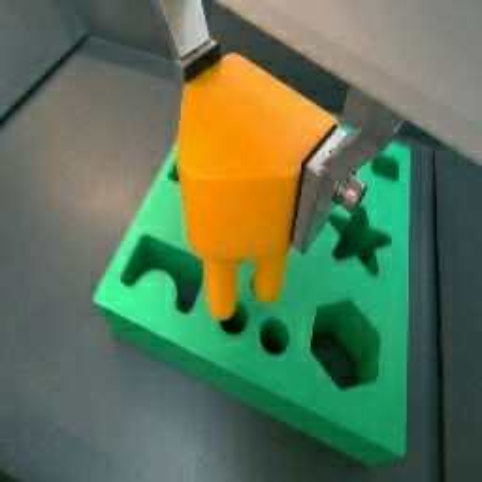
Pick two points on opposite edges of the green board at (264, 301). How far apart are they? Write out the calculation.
True span ≈ 24.1 cm
Opposite edges: (95, 299), (407, 304)
Apparent span = √((407 - 95)² + (304 - 299)²) = 312 px
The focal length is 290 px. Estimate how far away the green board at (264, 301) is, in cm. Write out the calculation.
Distance from the camera = focal length · true span / apparent span = 290 · 24.1 / 312 = 22.4 cm
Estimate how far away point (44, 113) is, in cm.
38.9
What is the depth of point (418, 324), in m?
0.274
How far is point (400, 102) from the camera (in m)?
0.066
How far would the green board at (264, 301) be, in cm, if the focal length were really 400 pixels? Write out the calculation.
Distance from the camera = focal length · true span / apparent span = 400 · 24.1 / 312 = 30.9 cm
